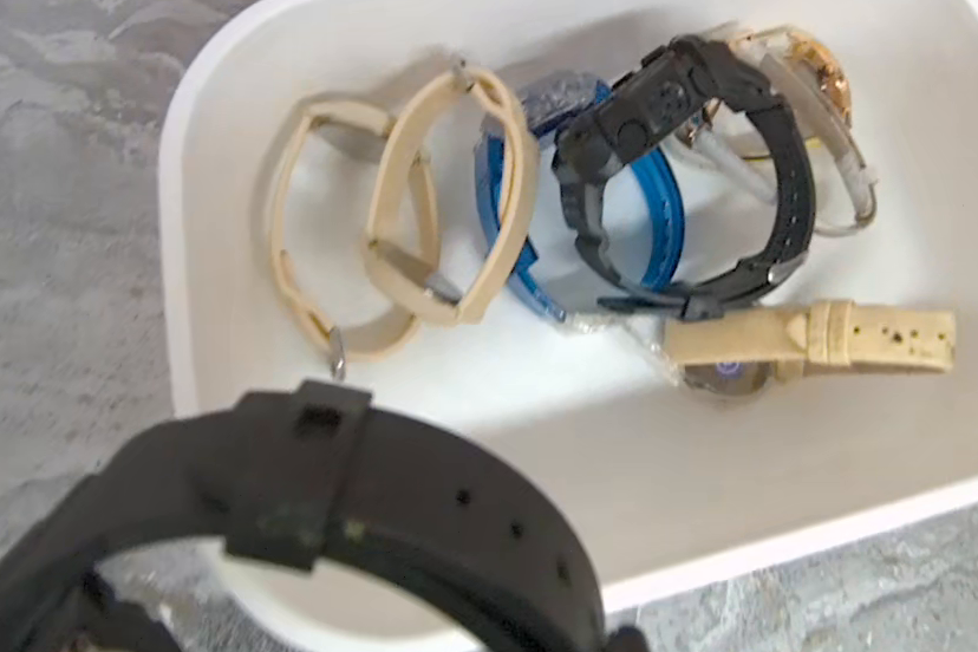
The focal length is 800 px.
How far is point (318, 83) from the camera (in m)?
0.24
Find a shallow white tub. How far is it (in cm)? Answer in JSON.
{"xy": [656, 470], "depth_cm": 24.9}
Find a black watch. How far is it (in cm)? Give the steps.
Position in the image: (688, 71)
Edge pixels: (637, 69), (737, 306)
Size in pixels = √((737 − 637)² + (306 − 69)²) = 257 px
Physical size ≈ 7.2 cm
Depth = focal length × physical size / size in pixels = 800 × 7.2 / 257 = 22.4 cm
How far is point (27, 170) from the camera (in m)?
0.25
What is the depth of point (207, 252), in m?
0.20
